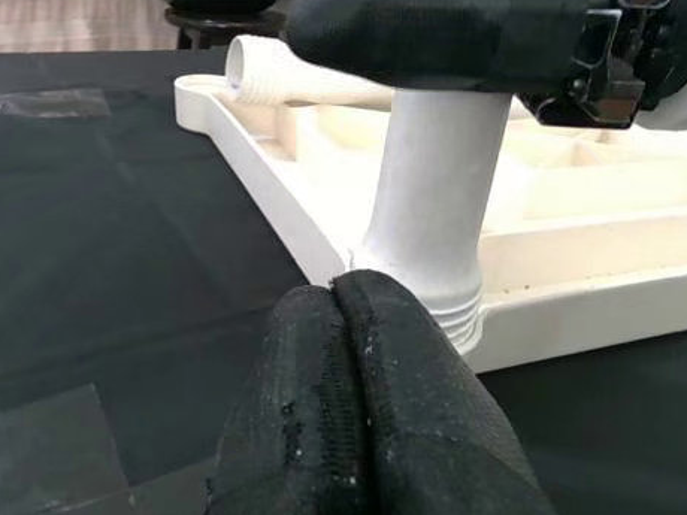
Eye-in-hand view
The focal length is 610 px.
The leg at pixel (439, 191) appears at a camera distance of 16.0 cm.
The surface at (53, 411) is at a depth of 17.4 cm.
The actual distance between the leg at pixel (439, 191) and the surface at (53, 411) is close to 12.8 cm.
The surface at (628, 121) is at a depth of 15.0 cm.
The surface at (287, 257) is at a depth of 27.2 cm.
The surface at (411, 2) appears at a camera distance of 12.0 cm.
